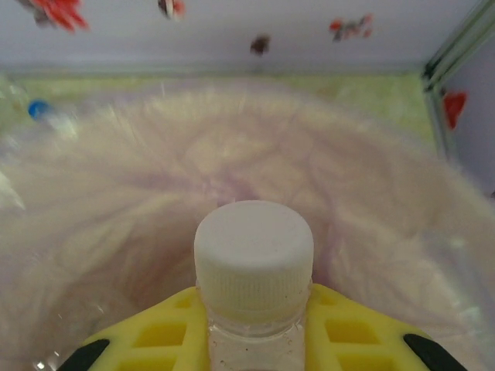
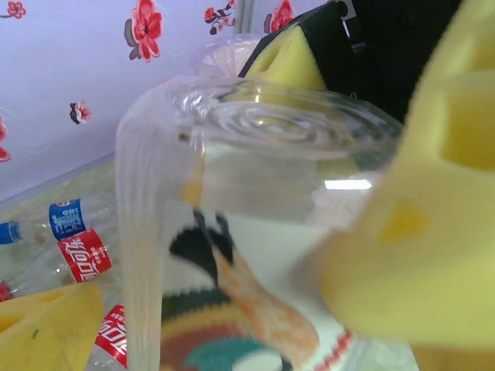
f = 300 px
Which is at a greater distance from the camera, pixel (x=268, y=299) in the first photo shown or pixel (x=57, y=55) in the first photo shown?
Pixel (x=57, y=55) in the first photo shown.
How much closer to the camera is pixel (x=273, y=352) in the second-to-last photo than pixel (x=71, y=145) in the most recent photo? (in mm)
491 mm.
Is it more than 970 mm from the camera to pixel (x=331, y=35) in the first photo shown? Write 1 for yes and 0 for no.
0
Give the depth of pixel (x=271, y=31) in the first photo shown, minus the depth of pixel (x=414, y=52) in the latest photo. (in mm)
356 mm.
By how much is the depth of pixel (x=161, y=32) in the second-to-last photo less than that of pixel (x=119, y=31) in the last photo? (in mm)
90 mm.
